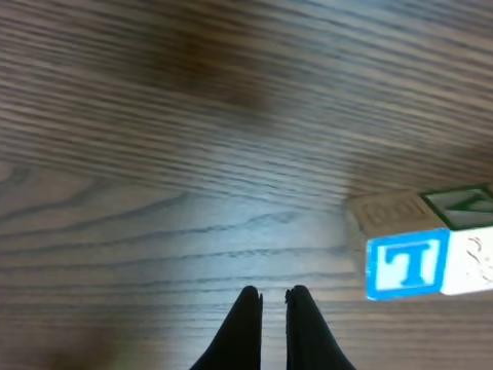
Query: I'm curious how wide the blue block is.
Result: 3.0 cm
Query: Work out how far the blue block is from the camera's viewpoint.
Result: 12.2 cm
